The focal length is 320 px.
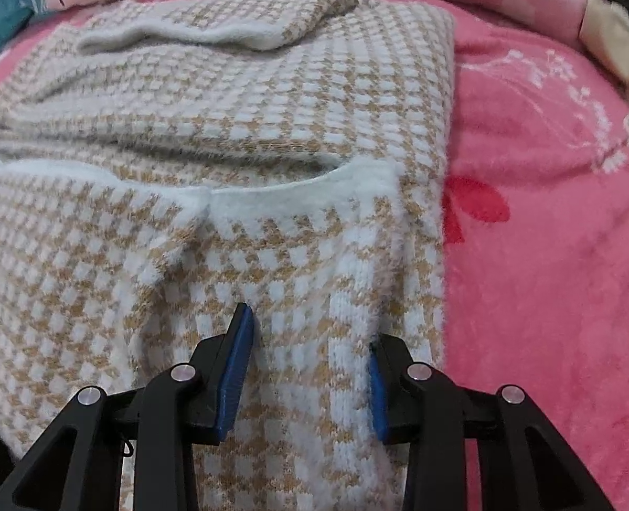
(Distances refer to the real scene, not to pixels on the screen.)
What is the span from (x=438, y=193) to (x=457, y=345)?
0.215 ft

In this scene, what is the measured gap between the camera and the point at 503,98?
0.192 m

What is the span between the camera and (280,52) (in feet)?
0.584

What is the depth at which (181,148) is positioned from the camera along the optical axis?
0.134 meters

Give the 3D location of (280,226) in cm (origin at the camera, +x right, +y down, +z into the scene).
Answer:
(-1.3, -1.1, 11.9)

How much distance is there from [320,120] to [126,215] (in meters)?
0.093

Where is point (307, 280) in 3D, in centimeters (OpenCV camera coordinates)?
(-0.3, 0.9, 11.2)

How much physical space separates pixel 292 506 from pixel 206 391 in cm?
5.7

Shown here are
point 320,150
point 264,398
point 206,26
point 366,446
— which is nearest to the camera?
point 366,446

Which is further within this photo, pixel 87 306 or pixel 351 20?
pixel 351 20

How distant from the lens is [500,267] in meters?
0.139

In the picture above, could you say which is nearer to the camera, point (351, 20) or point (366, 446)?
point (366, 446)

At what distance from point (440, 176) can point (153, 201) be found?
0.125 metres

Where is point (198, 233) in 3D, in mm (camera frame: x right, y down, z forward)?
(-45, -8, 119)

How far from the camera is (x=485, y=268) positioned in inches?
5.45

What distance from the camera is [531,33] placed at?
0.276 meters

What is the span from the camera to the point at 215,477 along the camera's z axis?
0.302 feet

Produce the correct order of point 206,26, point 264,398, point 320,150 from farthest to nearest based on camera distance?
1. point 206,26
2. point 320,150
3. point 264,398

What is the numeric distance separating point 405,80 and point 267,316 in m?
0.136

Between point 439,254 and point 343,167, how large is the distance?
5.1 centimetres

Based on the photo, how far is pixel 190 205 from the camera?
12.0cm

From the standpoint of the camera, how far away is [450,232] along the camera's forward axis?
14.8cm

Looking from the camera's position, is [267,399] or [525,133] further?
[525,133]
